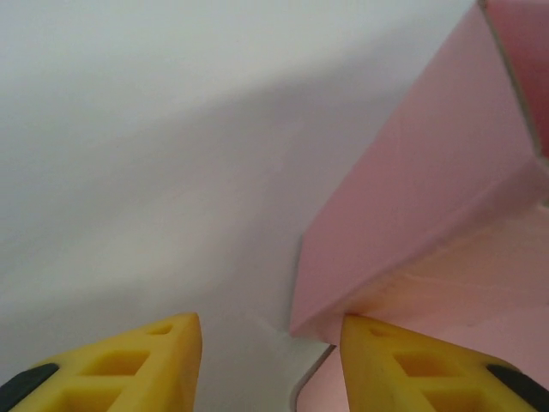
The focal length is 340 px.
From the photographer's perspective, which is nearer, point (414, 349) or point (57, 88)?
point (414, 349)

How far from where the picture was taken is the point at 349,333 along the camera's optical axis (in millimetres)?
83

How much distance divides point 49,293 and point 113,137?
0.064 meters

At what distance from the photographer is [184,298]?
4.74 inches

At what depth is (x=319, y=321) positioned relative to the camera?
103 mm

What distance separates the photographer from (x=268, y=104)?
168mm

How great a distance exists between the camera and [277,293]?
13.1cm

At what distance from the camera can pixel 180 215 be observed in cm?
13.2

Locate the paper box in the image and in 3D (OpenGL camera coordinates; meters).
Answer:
(412, 206), at (0.028, 0.000, -0.066)

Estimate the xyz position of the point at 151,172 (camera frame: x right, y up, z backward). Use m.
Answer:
(-0.048, 0.013, -0.136)

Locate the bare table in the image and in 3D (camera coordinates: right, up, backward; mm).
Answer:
(129, 129), at (-60, 32, -140)

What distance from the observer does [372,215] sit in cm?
8.1

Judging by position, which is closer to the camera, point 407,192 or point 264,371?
point 407,192

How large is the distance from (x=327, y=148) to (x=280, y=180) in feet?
0.111

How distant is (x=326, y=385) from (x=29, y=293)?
10.6 cm

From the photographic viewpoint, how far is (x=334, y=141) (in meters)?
0.172

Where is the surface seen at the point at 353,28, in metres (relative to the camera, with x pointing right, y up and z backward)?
(0.053, 0.114, -0.216)

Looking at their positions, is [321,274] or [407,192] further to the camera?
[321,274]

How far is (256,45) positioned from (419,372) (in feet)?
0.563
